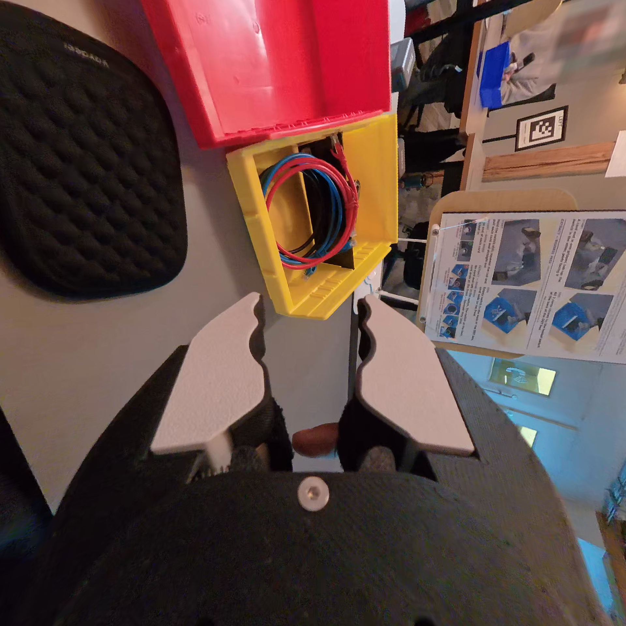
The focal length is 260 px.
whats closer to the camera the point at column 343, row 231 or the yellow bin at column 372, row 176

point at column 343, row 231

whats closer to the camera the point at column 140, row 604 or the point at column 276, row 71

point at column 140, row 604

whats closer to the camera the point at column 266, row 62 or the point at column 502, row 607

point at column 502, row 607

